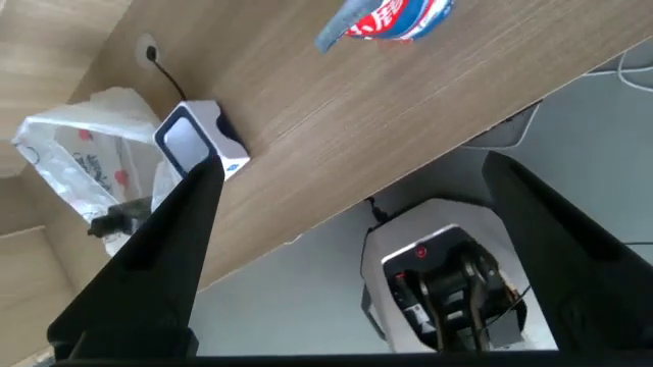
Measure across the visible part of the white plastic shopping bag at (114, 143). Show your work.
Physical size ~ 21.5 cm
Endpoints: (42, 177), (158, 123)
Apparent size = sqrt((158 - 42)**2 + (177 - 123)**2) = 128 px
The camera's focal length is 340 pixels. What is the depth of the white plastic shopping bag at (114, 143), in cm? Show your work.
Depth = focal length * physical size / apparent size = 340 * 21.5 / 128 = 57.1 cm
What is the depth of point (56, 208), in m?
0.785
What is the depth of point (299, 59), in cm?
45.4
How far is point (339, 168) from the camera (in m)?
0.455
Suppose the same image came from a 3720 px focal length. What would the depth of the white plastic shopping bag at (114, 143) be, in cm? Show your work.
Depth = focal length * physical size / apparent size = 3720 * 21.5 / 128 = 624.8 cm
